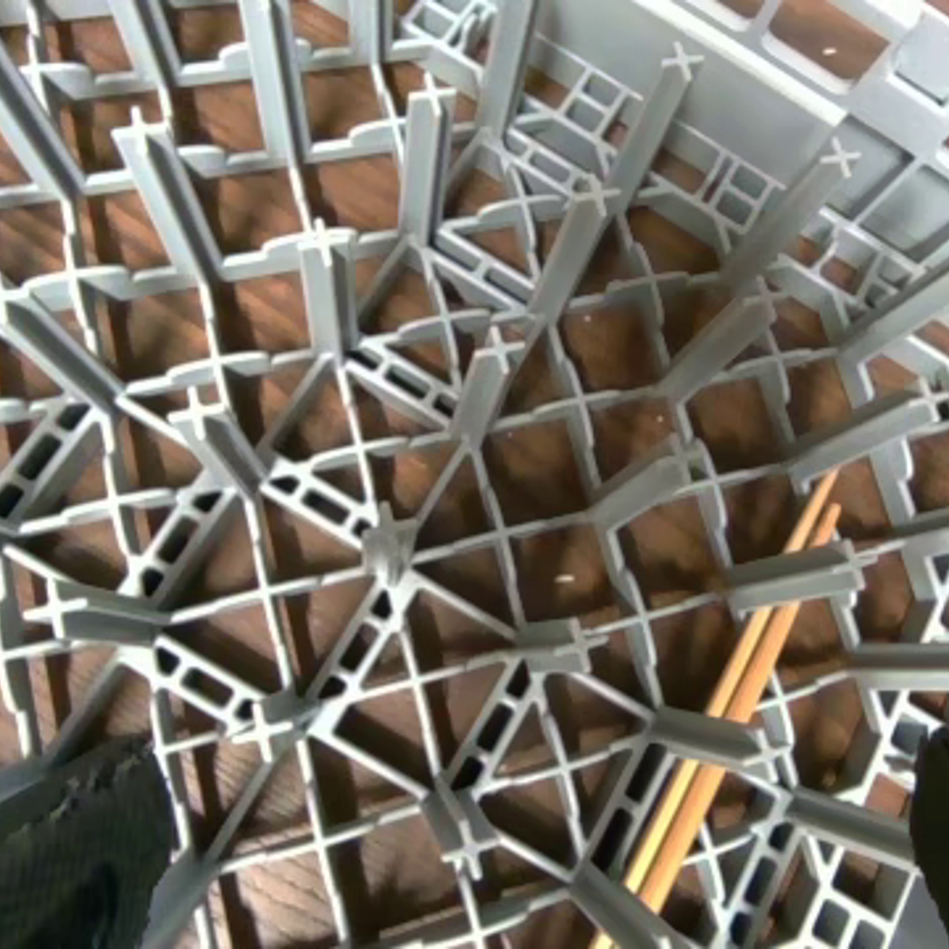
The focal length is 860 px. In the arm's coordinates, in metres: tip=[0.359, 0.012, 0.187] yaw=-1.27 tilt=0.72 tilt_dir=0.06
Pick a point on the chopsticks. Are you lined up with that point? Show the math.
Chopsticks: at (736, 691)
Going straight down, the gripper lands at: (409, 716)
Gap right in the picture ≈ 0.103 m
Gap up in the picture ≈ 0.009 m
Picture right, in the arm's axes = (cos(yaw), sin(yaw)) = (cos(-1.27), sin(-1.27)) = (0.296, -0.955)
Picture up, in the arm's axes = (-sin(yaw), cos(yaw)) = (0.955, 0.296)
Move = gap right × picture right + gap up × picture up = 0.103 × (0.296, -0.955) + 0.009 × (0.955, 0.296) = (0.039, -0.096) m
New position = tip + move = (0.359, 0.012) + (0.039, -0.096) = (0.398, -0.084) m
Distance to move = √(0.039² + (-0.096)²) = 0.104 m
Lined up (within 0.02 m)? 0.104 ≥ 0.02, so no
